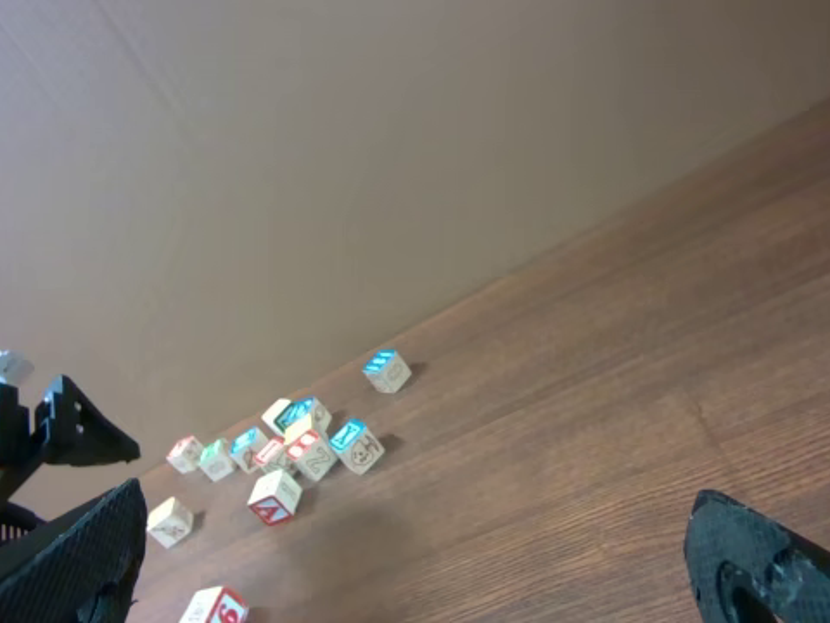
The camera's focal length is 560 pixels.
would 5 inches of forward travel leave the gripper short of the whitish animal cube located at (x=274, y=499)
Format: JSON
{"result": true}
Please report the left/right offset of the whitish animal cube located at (x=274, y=499) from the gripper. Answer in inches. Format: JSON Use signs: + is right.
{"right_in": -4.7}
L/R offset to the white animal cube located at (x=355, y=442) from the tips, in inches? Format: JSON Use signs: + is right.
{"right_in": -2.0}
